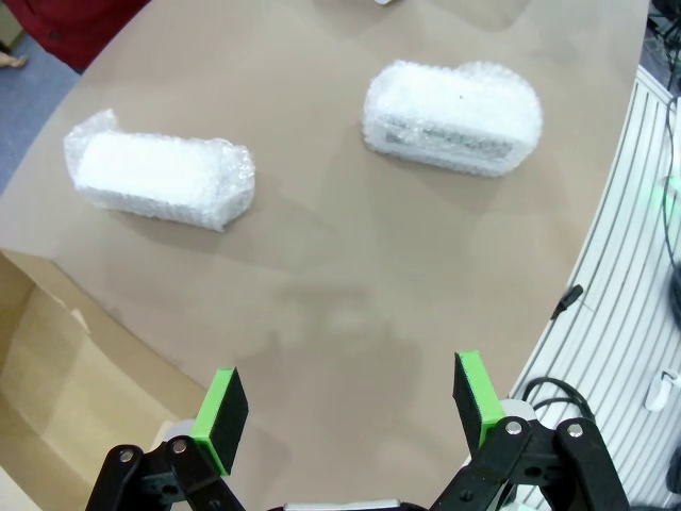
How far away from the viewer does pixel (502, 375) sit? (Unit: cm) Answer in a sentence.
Looking through the camera, pixel (502, 375) is about 33.3 centimeters away.

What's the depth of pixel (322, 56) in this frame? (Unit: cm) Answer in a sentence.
The picture puts pixel (322, 56) at a depth of 37.0 centimeters.

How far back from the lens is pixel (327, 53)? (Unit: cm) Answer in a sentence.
Along the camera's viewing axis, pixel (327, 53) is 37.0 centimeters out.

